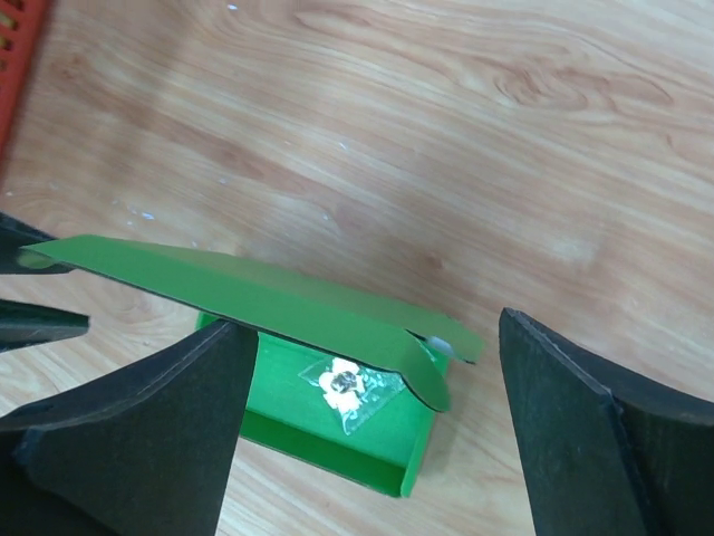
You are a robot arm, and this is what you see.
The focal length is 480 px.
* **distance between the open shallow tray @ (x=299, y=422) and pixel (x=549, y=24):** 24 cm
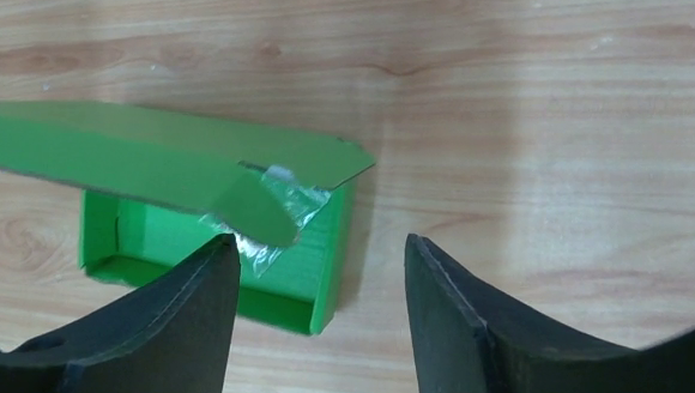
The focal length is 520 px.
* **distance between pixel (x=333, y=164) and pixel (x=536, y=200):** 8 cm
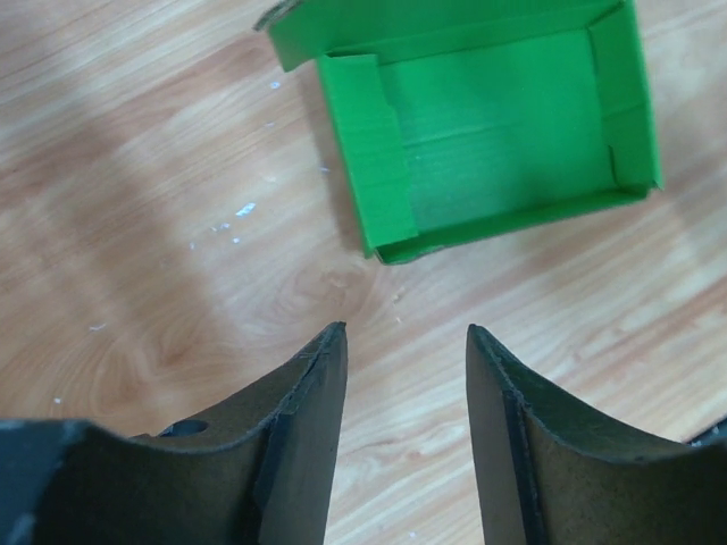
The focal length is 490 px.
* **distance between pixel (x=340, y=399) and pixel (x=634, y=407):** 18 cm
